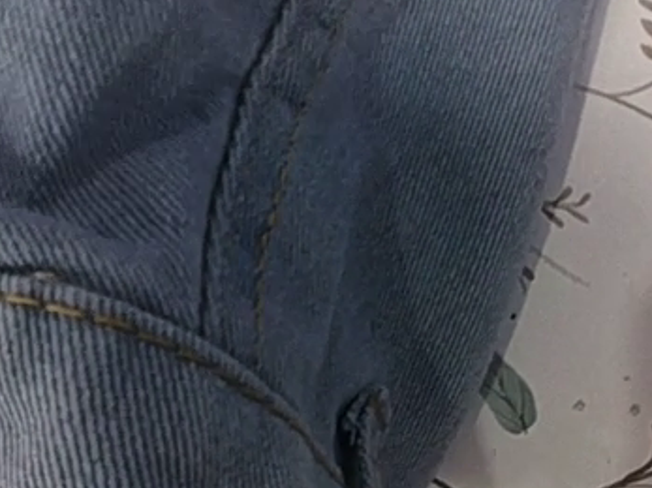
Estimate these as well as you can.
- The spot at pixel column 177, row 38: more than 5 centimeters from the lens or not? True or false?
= true
